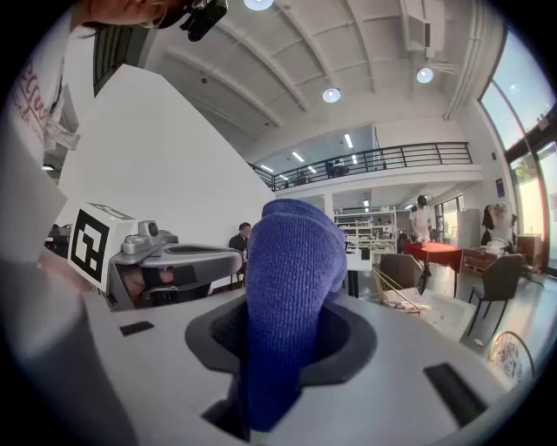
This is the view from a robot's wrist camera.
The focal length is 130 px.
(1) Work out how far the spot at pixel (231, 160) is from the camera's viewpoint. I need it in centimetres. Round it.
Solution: The distance between the lens and the spot at pixel (231, 160) is 233 cm.
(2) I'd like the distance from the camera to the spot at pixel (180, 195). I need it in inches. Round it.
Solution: The range from the camera to the spot at pixel (180, 195) is 60 in.
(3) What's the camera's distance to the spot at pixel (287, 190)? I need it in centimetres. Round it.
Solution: From the viewpoint of this photo, the spot at pixel (287, 190) is 521 cm away.
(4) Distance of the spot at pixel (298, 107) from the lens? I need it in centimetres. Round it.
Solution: The camera sees the spot at pixel (298, 107) at a depth of 468 cm.
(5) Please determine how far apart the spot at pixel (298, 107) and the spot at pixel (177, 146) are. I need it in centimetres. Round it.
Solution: Measured point to point, the spot at pixel (298, 107) and the spot at pixel (177, 146) are 565 cm apart.
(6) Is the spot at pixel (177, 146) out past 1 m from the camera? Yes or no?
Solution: Yes
